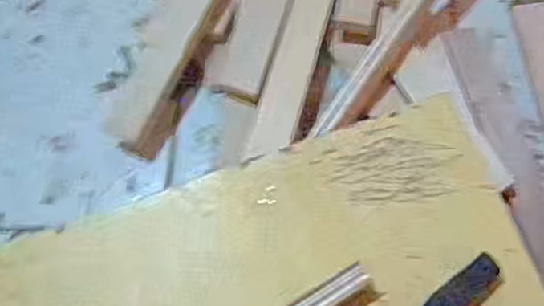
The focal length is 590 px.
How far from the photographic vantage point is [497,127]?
0.583 meters

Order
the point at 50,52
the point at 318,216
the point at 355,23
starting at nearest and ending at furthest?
the point at 318,216, the point at 355,23, the point at 50,52

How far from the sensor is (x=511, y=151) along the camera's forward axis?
0.573 m

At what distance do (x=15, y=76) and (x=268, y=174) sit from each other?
1.142 ft

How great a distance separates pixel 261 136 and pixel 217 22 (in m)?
0.138

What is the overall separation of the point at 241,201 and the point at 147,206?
70 millimetres

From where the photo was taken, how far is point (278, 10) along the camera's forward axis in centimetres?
61.9

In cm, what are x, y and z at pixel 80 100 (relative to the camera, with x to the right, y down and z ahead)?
(-19.4, -5.7, 64.3)

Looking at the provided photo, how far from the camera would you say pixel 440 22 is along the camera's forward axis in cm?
63.0

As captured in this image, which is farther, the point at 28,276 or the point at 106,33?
the point at 106,33

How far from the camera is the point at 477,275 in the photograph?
15.91 inches

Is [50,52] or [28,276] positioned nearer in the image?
[28,276]

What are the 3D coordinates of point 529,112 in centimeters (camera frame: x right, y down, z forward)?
(27.2, -4.1, 58.5)

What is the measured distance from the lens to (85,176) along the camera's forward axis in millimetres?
619

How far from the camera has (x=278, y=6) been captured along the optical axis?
619mm

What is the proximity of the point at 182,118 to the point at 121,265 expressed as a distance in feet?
0.662

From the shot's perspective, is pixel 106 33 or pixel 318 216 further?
pixel 106 33

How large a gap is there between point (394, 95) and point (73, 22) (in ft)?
1.196

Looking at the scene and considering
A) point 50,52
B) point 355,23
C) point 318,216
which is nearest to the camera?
point 318,216

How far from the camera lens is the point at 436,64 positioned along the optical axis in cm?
60.0

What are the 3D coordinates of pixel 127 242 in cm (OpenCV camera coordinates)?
(-10.3, 6.4, 46.7)

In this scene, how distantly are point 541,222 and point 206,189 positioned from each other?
325mm

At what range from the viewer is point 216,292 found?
457mm
